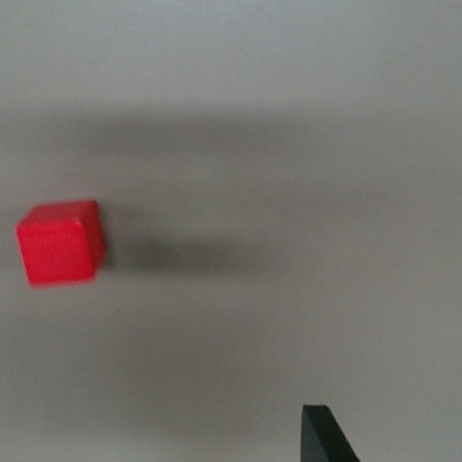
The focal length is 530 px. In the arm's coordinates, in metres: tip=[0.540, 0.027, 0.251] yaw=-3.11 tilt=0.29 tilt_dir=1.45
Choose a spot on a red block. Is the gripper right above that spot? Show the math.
Red block: at (61, 243)
Going straight down, the gripper lands at: (182, 179)
Gap right in the image ≈ -0.081 m
Gap up in the image ≈ -0.029 m
Image right, in the arm's axes = (cos(yaw), sin(yaw)) = (cos(-3.11), sin(-3.11)) = (-1.000, -0.032)
Image up, in the arm's axes = (-sin(yaw), cos(yaw)) = (0.032, -1.000)
Move = gap right · image right + gap up · image up = -0.081 · (-1.000, -0.032) + (-0.029) · (0.032, -1.000) = (0.080, 0.032) m
Goal = tip + move = (0.540, 0.027) + (0.080, 0.032) = (0.620, 0.059) m
Length of the move = √(0.080² + 0.032²) = 0.086 m
Lined up (within 0.02 m)? 0.086 ≥ 0.02, so no
